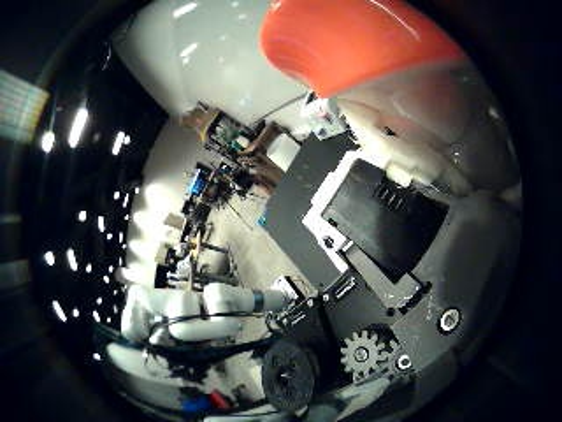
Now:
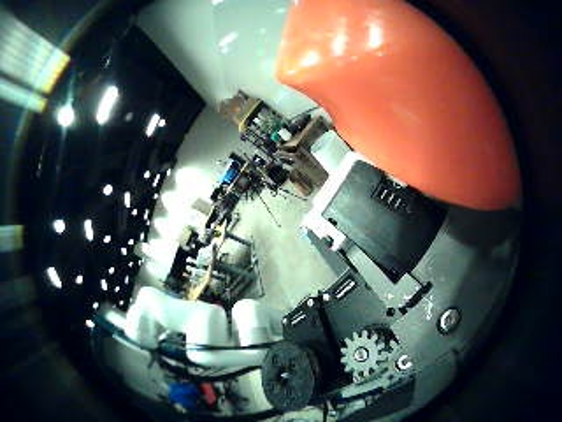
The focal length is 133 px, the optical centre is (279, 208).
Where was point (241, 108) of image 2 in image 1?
[202, 119]
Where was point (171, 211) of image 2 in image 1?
[144, 231]
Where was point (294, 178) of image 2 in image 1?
[257, 181]
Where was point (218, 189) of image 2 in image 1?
[188, 201]
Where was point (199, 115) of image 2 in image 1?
[161, 129]
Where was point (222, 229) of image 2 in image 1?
[197, 241]
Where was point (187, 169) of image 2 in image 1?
[154, 186]
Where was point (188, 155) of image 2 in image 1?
[155, 171]
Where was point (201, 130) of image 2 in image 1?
[165, 144]
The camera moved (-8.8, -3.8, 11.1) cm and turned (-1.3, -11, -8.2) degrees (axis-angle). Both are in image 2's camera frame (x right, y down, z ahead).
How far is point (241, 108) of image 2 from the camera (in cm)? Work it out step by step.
Match in image 1: (202, 119)
Lens distortion: too large to triangulate
Estimated depth ≈ 165.7 cm
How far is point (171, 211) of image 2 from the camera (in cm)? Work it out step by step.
Match in image 1: (144, 231)
Lens distortion: too large to triangulate
Estimated depth ≈ 508.3 cm
